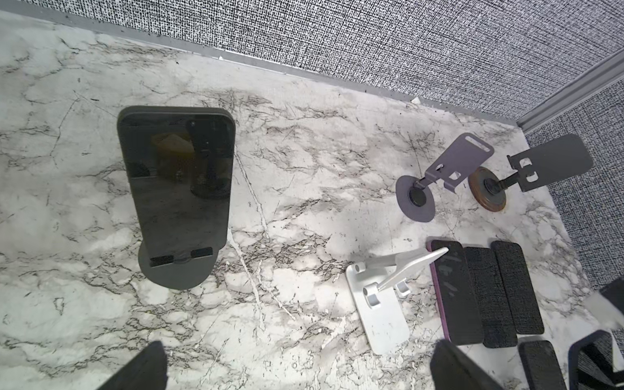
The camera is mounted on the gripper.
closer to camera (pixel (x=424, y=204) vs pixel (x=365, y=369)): pixel (x=365, y=369)
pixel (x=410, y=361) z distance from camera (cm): 37
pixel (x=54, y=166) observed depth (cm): 29
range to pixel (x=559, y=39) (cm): 57
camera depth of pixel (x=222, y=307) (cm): 30
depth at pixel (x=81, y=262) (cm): 27
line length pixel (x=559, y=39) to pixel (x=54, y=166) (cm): 86
